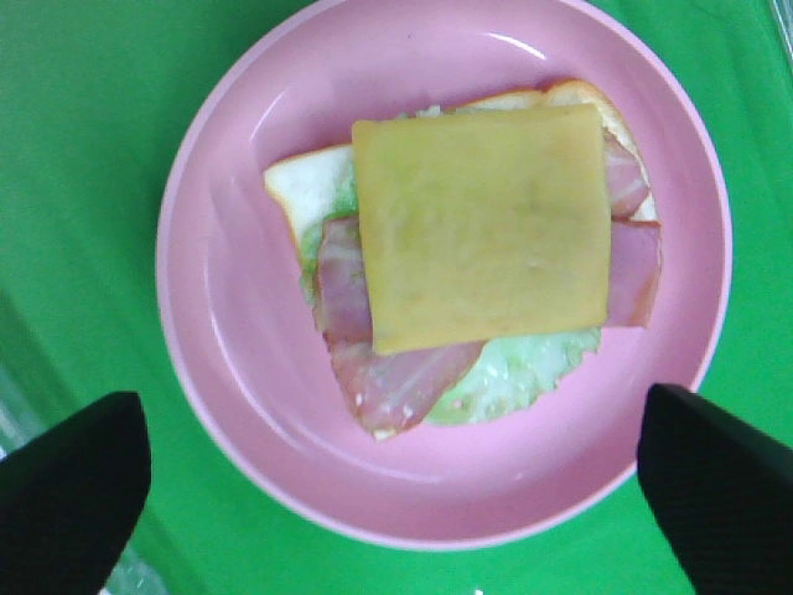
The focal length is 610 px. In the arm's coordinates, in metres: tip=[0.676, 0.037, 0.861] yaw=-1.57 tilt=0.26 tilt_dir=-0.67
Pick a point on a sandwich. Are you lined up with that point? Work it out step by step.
Sandwich: pixel (475, 236)
Going straight down, the gripper lands at: (344, 316)
Gap right in the image ≈ 0.046 m
Gap up in the image ≈ 0.029 m
Image right, in the arm's axes = (cos(yaw), sin(yaw)) = (cos(-1.57), sin(-1.57)) = (0.001, -1.000)
Image up, in the arm's axes = (-sin(yaw), cos(yaw)) = (1.000, 0.001)
Move = gap right × image right + gap up × image up = 0.046 × (0.001, -1.000) + 0.029 × (1.000, 0.001) = (0.029, -0.046) m
Target = tip + move = (0.676, 0.037) + (0.029, -0.046) = (0.705, -0.009) m
Distance to move = √(0.029² + (-0.046)²) = 0.054 m
Lined up (within 0.02 m)? 0.054 ≥ 0.02, so no
